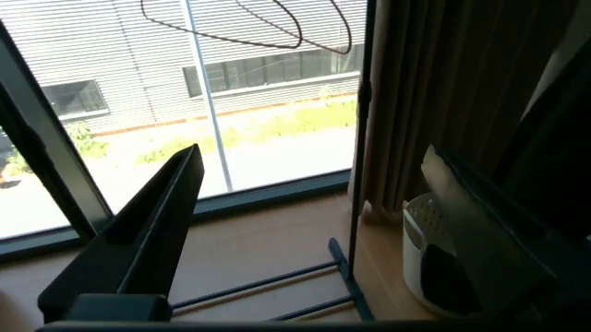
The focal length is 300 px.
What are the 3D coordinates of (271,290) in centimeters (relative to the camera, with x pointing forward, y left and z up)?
(119.8, 8.3, -49.4)

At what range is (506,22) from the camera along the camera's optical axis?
3.210 ft

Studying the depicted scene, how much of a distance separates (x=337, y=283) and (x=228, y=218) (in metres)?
0.630

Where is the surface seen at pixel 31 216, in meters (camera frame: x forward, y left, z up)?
(1.481, 1.283, -0.249)

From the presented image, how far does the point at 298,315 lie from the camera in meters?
1.101

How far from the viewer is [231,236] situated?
1425mm

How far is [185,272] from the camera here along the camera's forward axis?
128.1 centimetres

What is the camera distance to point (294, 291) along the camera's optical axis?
1.184 m

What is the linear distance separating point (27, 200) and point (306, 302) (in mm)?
1406

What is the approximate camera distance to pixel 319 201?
158.9 cm

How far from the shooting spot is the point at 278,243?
1.376m

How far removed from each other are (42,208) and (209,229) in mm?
835

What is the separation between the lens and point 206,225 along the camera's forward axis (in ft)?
4.885

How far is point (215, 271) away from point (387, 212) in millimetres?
844

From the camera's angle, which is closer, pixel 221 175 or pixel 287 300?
pixel 287 300

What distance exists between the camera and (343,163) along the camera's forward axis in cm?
179.2

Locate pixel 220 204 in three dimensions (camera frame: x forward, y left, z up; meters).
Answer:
(1.569, 0.372, -0.198)

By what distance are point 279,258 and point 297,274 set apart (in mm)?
120

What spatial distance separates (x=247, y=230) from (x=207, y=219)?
22.6 cm
